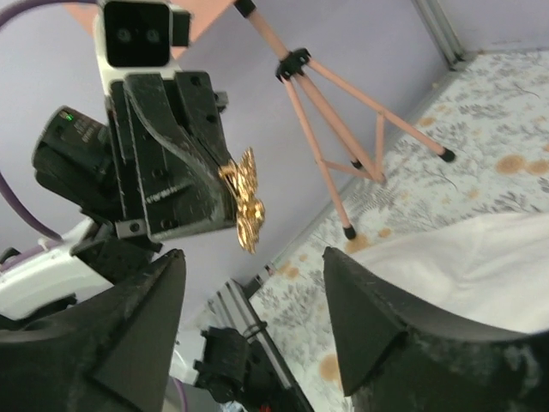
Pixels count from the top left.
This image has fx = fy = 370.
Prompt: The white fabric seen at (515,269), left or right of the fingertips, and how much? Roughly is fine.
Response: right 30 centimeters

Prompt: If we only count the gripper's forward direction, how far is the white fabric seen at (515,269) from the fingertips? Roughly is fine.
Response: 14 centimeters

